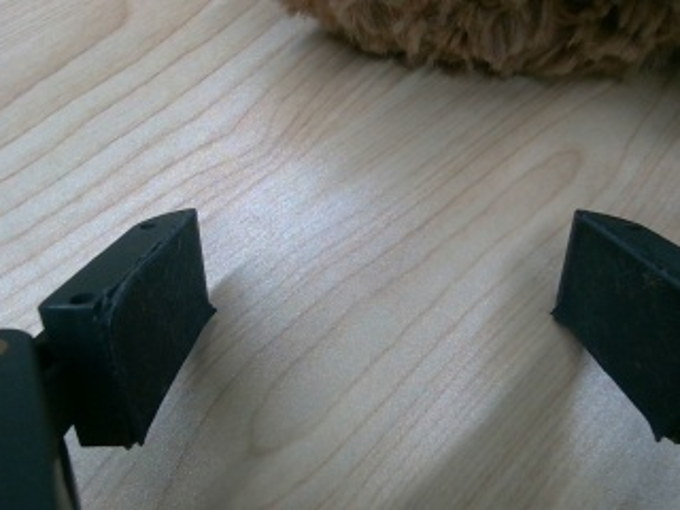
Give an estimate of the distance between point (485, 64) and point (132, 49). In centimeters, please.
10.0
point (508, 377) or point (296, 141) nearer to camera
point (508, 377)
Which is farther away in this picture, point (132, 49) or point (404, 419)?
point (132, 49)
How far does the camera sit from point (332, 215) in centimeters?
10.9
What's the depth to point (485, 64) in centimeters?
12.8
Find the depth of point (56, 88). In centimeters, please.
12.6
